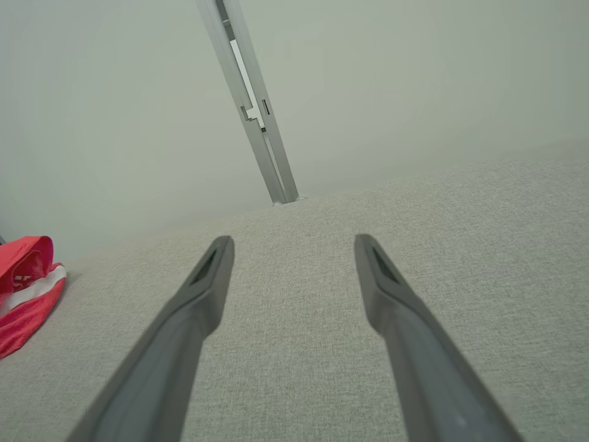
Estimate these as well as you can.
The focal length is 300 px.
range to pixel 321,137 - 0.728 m
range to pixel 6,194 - 0.884 m
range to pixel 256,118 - 0.719 m
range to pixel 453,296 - 0.246 m
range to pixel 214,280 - 0.086 m
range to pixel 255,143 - 0.751 m
